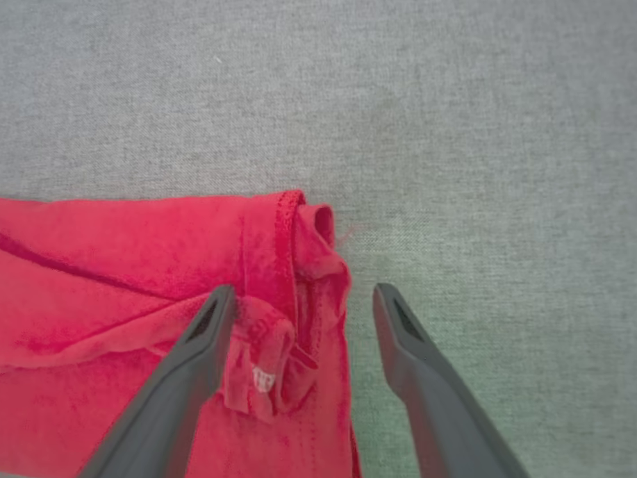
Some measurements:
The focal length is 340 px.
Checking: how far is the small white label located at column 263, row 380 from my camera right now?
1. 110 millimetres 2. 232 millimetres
1

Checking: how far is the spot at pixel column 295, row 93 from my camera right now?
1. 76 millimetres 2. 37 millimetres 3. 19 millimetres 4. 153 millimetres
4

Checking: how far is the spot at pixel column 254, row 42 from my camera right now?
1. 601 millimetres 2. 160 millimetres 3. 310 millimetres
2

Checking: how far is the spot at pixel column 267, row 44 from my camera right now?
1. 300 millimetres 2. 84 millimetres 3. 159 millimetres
3

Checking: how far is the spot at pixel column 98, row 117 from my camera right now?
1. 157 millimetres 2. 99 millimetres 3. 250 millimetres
1

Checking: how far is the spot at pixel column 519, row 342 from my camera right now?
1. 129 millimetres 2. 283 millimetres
1

